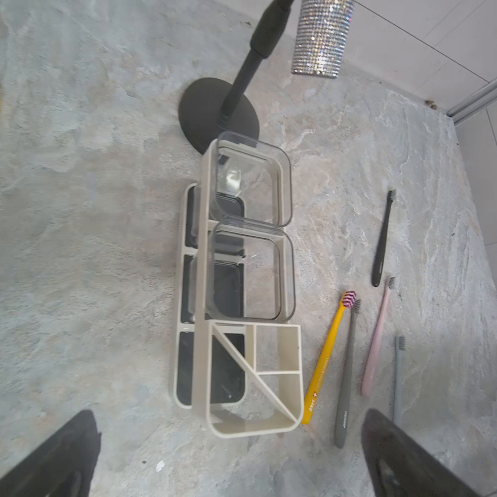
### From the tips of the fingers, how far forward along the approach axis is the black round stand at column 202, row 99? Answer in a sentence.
Counting only the direction the gripper points, the black round stand at column 202, row 99 is ahead of the jaw tips by 33.8 cm.

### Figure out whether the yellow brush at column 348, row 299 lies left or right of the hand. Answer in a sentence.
To grasp the yellow brush at column 348, row 299, the jaws have to slide right.

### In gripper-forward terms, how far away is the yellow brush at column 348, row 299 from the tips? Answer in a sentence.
The gripper's remaining advance to be level with the yellow brush at column 348, row 299 is 25.7 cm.

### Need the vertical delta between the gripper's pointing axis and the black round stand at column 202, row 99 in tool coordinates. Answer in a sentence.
The TCP, moving up or down in the tool frame to center on the black round stand at column 202, row 99, needs to go 10.0 cm up.

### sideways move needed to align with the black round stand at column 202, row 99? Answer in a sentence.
Taken left-right from the claw, the black round stand at column 202, row 99 is located 3.6 cm to the left.

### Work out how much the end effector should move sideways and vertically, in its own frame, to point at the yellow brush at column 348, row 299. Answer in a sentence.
The alignment correction needed for the yellow brush at column 348, row 299 in gripper coordinates is 16.2 cm to the right and 13.0 cm down.

